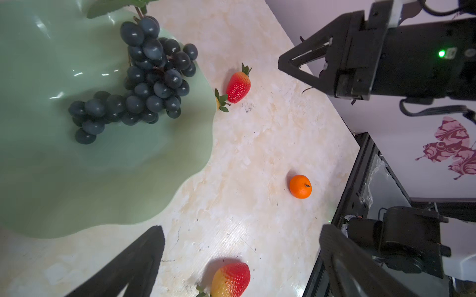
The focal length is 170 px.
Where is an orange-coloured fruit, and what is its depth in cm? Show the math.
Position in the image: (300, 184)
Endpoints: (289, 186), (311, 186)
Span in the image = 311 - 289 = 22 px
True span ≈ 4.0 cm
Distance = focal length × true span / span in the image = 170 × 4.0 / 22 = 30.9 cm
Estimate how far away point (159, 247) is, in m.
0.094
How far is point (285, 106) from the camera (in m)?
0.385
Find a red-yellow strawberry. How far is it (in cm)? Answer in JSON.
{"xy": [238, 87], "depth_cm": 29.7}
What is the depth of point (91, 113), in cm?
17.2
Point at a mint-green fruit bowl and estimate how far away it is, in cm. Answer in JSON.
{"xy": [72, 187], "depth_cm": 16.8}
